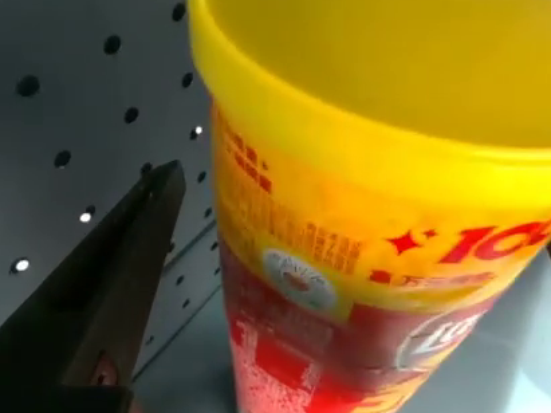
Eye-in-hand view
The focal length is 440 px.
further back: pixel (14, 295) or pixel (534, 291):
pixel (534, 291)
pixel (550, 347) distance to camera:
0.238 metres
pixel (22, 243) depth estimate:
0.131 metres
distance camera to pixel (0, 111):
0.106 metres
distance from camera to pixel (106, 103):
0.130 metres
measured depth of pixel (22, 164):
0.118 metres
